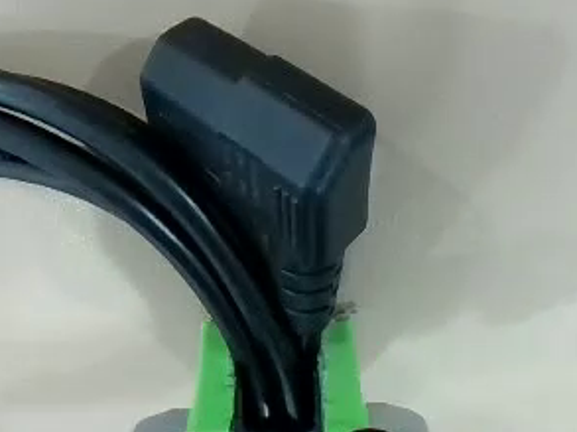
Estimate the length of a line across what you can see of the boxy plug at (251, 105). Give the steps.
Actual span ~ 4.5 cm
Edge pixels: (192, 20), (349, 245)
Span in the image = sqrt((349 - 192)**2 + (245 - 20)**2) = 274 px
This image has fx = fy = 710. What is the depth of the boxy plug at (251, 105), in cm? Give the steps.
Depth = focal length * actual span / span in the image = 710 * 4.5 / 274 = 11.7 cm
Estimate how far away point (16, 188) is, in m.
0.141
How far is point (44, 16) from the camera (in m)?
0.127
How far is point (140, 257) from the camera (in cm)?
14.6
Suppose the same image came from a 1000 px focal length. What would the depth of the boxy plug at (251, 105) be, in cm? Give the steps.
Depth = focal length * actual span / span in the image = 1000 * 4.5 / 274 = 16.4 cm
